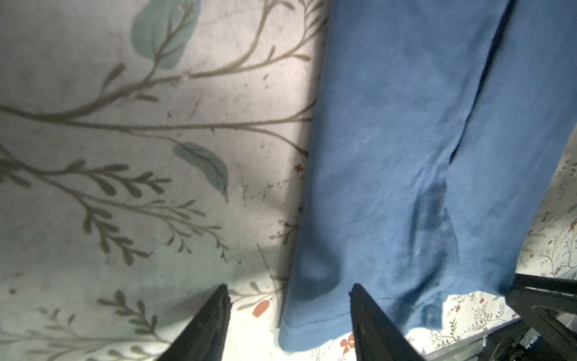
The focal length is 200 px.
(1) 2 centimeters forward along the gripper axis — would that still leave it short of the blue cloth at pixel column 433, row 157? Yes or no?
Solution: yes
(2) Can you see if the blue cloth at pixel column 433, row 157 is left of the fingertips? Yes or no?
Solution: no
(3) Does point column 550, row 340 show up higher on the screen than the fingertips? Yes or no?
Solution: no
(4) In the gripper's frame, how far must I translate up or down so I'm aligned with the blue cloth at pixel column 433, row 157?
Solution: 5.2 centimeters up
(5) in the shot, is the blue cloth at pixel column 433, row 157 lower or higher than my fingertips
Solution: higher
